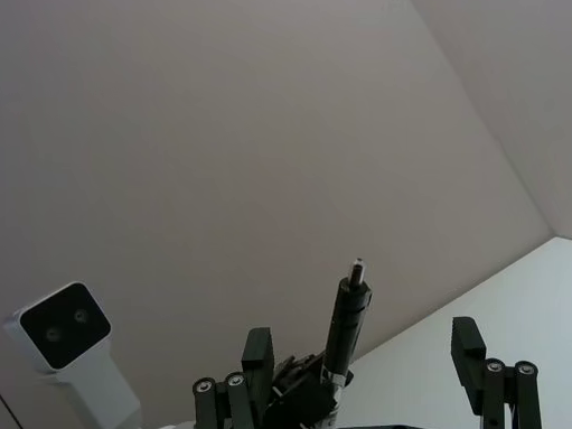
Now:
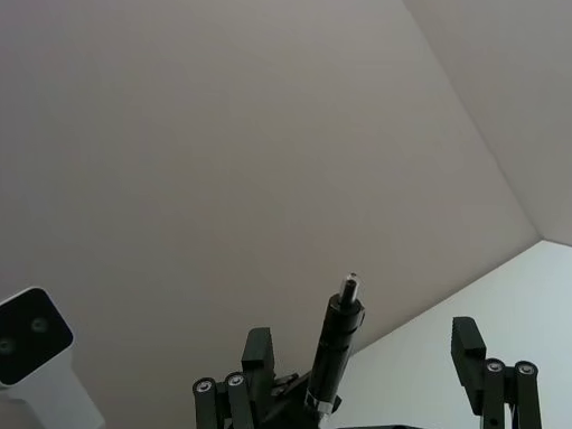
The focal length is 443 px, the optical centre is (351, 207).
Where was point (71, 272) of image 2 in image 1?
[100, 272]
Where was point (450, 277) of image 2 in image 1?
[464, 274]
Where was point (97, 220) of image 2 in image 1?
[124, 222]
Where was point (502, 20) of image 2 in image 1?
[508, 23]
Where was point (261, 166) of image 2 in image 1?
[278, 168]
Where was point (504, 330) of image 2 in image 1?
[516, 325]
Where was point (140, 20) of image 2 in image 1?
[161, 31]
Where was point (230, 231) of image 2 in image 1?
[249, 231]
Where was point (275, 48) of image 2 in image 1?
[290, 54]
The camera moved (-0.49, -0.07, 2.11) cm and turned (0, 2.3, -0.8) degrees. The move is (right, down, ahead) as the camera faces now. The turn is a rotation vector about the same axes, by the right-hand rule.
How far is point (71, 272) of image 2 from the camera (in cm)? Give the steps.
Match in image 1: (100, 272)
Lens distortion: small
With the camera's turn undone = (100, 272) rotated by (0, -2.3, 0.8) degrees = (75, 270)
Disparity in x = 75 - 71 = 4 px, too small to triangulate
Estimated depth: about 68.4 cm
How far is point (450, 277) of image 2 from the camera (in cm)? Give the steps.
Match in image 1: (464, 274)
Lens distortion: small
With the camera's turn undone = (464, 274) rotated by (0, -2.3, 0.8) degrees = (444, 275)
Disparity in x = 444 - 450 = -6 px, too small to triangulate
Estimated depth: about 76.2 cm
